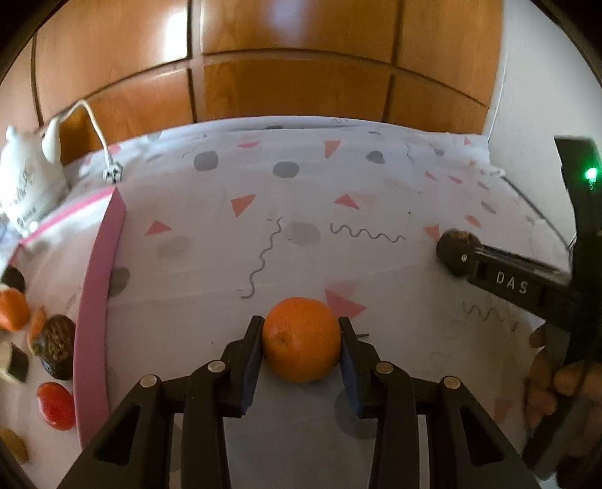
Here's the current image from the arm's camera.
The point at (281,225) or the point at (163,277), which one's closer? the point at (163,277)
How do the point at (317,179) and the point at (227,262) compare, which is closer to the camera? the point at (227,262)
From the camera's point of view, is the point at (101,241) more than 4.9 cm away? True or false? true
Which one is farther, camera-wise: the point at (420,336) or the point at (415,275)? the point at (415,275)
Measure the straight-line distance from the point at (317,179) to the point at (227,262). roughly 14.4 cm
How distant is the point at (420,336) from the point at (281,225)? roughly 13.1 cm
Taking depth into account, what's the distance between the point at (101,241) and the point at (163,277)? roughly 5.7 cm
